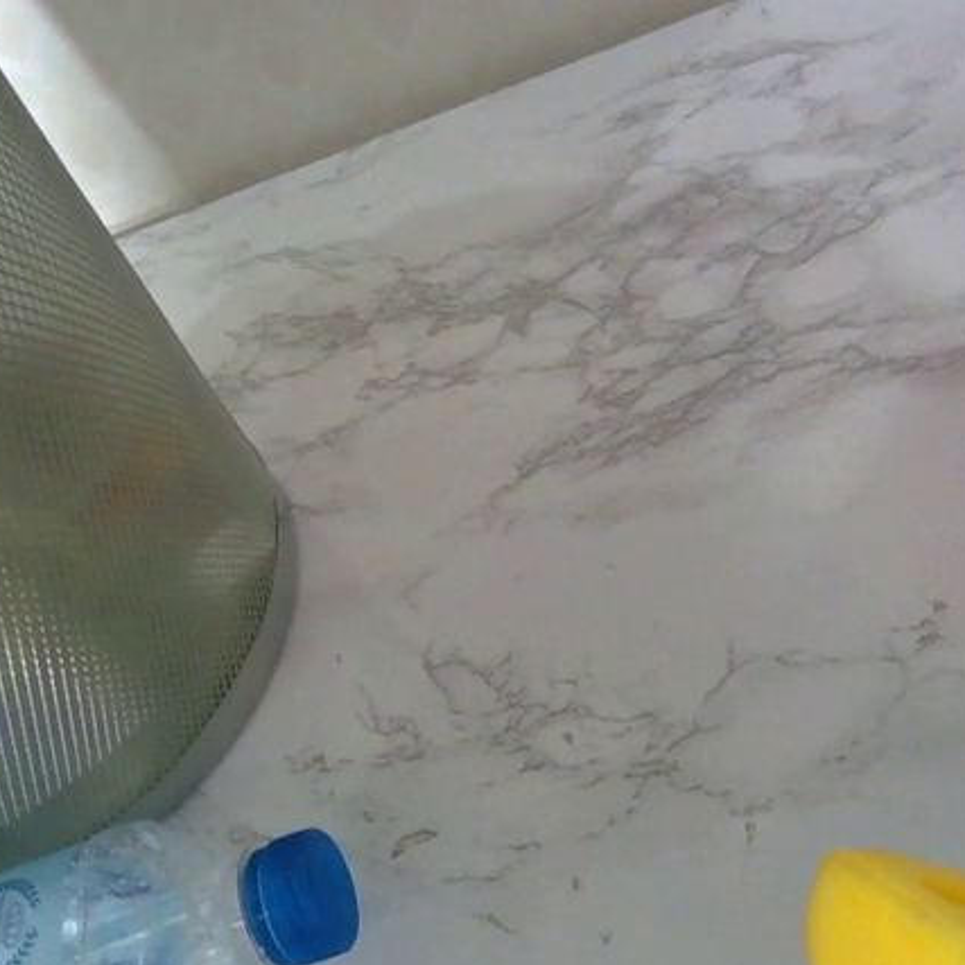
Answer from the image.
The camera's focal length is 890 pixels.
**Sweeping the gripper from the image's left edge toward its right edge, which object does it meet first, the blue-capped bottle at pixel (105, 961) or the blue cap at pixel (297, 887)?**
The blue-capped bottle

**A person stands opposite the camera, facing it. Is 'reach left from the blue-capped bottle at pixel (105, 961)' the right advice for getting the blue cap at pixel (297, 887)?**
Yes

